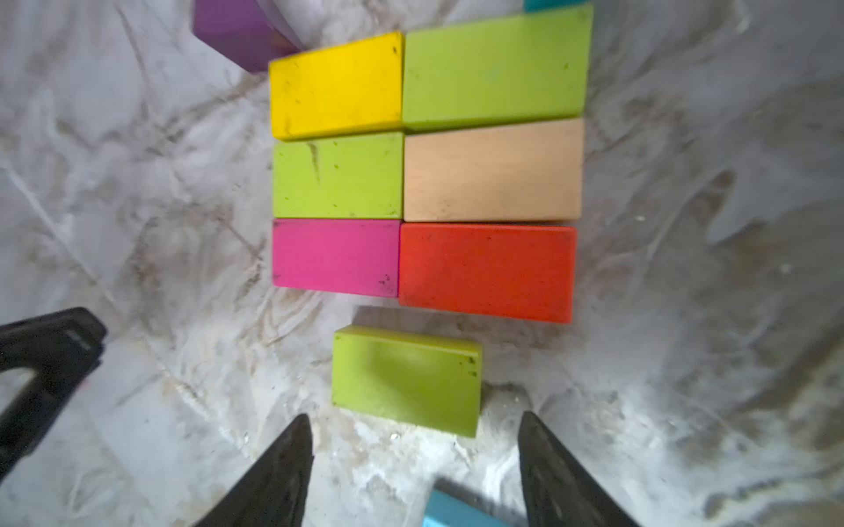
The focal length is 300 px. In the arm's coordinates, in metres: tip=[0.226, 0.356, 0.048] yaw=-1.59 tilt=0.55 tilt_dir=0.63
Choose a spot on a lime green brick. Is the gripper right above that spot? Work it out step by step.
Lime green brick: pixel (409, 377)
Going straight down, the gripper lands at: (433, 406)
Offset right in the image ≈ -0.010 m
Offset up in the image ≈ 0.009 m
Image right, in the arm's axes = (cos(yaw), sin(yaw)) = (cos(-1.59), sin(-1.59)) = (-0.019, -1.000)
Image up, in the arm's axes = (-sin(yaw), cos(yaw)) = (1.000, -0.019)
Move = offset right × image right + offset up × image up = -0.010 × (-0.019, -1.000) + 0.009 × (1.000, -0.019) = (0.009, 0.010) m
Goal = tip + move = (0.226, 0.356) + (0.009, 0.010) = (0.235, 0.366) m
Distance to move = √(0.009² + 0.010²) = 0.013 m
Lined up (within 0.02 m)? 0.013 < 0.02, so yes
